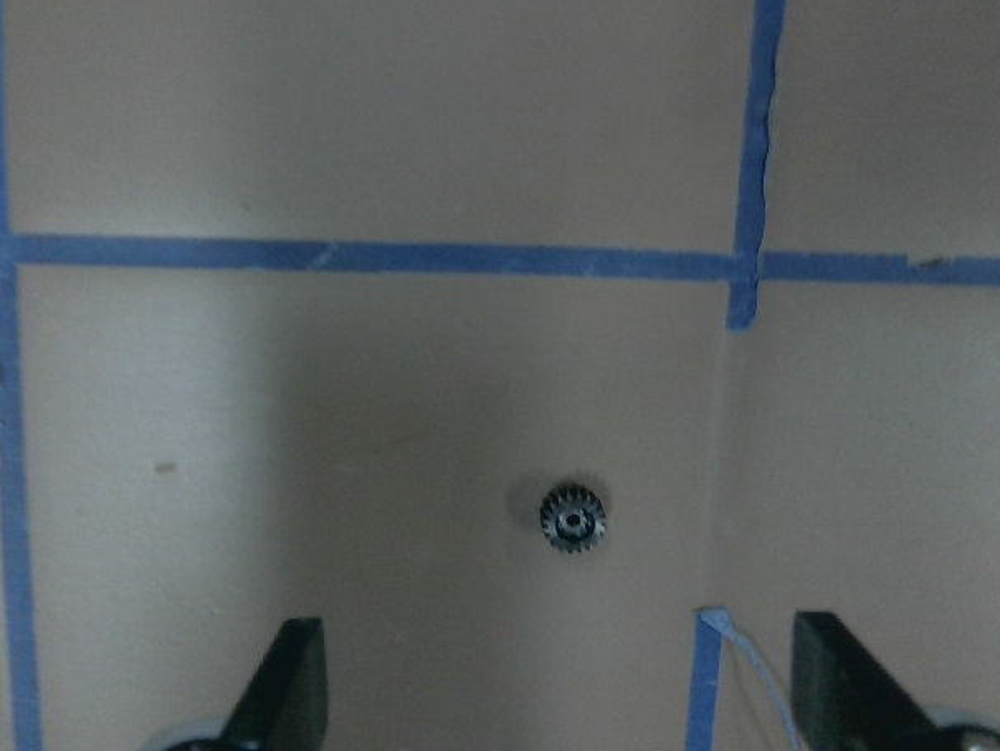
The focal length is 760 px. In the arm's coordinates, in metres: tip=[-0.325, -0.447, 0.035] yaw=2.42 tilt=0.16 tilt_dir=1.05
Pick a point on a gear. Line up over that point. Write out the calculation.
Gear: at (572, 511)
Spot straight below the gripper: (524, 469)
Offset right in the picture ≈ 0.015 m
Offset up in the picture ≈ -0.014 m
Picture right, in the arm's axes = (cos(yaw), sin(yaw)) = (cos(2.42), sin(2.42)) = (-0.751, 0.661)
Picture up, in the arm's axes = (-sin(yaw), cos(yaw)) = (-0.661, -0.751)
Move = offset right × picture right + offset up × picture up = 0.015 × (-0.751, 0.661) + (-0.014) × (-0.661, -0.751) = (-0.002, 0.020) m
New position = tip + move = (-0.325, -0.447) + (-0.002, 0.020) = (-0.327, -0.427) m
Length of the move = √((-0.002)² + 0.020²) = 0.02010 m
Lined up before the move (within 0.02 m)? 0.02010 ≥ 0.02, so no
